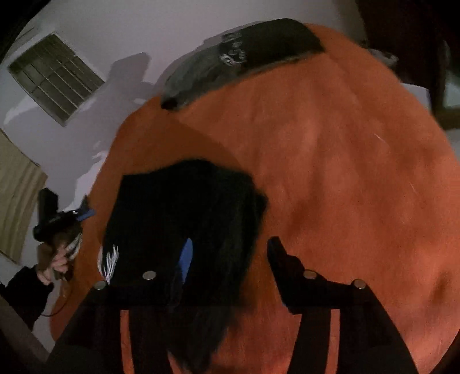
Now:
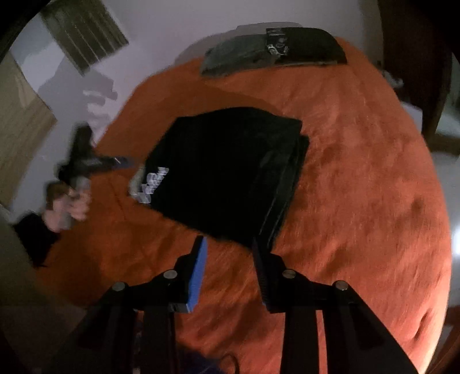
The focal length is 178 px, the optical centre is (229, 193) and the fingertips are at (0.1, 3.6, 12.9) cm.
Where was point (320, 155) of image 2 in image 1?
[287, 223]
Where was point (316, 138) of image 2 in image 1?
[281, 191]
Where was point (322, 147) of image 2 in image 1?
[289, 208]
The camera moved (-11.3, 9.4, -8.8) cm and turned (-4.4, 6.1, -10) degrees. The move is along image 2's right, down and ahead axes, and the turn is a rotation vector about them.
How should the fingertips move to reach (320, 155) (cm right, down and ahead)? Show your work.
Same point in image 1: (287, 223)
Lens distortion: too large to triangulate
Estimated depth ≈ 27.3 cm
Right of the camera ≈ 15.8 cm
Down from the camera ≈ -6.5 cm
Offset = (right, down, depth) − fingertips = (15.8, -6.5, 27.3) − (0.1, 3.6, 12.9) = (15.7, -10.1, 14.4) cm
Is that point where the fingertips would close? no
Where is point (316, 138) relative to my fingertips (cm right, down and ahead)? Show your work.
Same point in image 1: (281, 191)
Lens distortion: too large to triangulate
Estimated depth ≈ 29.2 cm
Right of the camera ≈ 16.2 cm
Down from the camera ≈ -10.2 cm
Offset = (right, down, depth) − fingertips = (16.2, -10.2, 29.2) − (0.1, 3.6, 12.9) = (16.1, -13.8, 16.3) cm
Is that point where the fingertips would close? no
